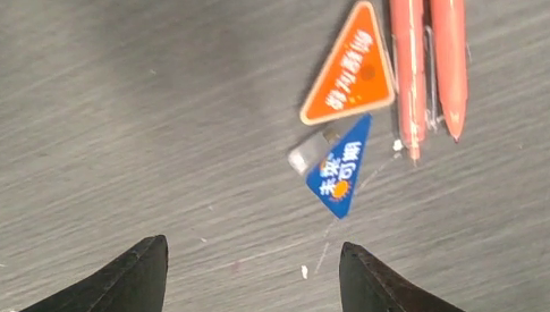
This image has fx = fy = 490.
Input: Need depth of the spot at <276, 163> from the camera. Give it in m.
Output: approx. 0.219 meters
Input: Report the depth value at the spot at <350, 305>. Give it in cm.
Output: approx. 12.6 centimeters
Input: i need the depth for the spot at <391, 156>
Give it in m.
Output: approx. 0.220 meters
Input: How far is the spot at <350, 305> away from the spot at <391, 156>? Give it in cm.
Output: approx. 10.6 centimeters
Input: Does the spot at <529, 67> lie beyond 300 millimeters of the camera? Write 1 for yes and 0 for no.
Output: 0
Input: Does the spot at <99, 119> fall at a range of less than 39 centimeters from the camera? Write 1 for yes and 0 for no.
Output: 1
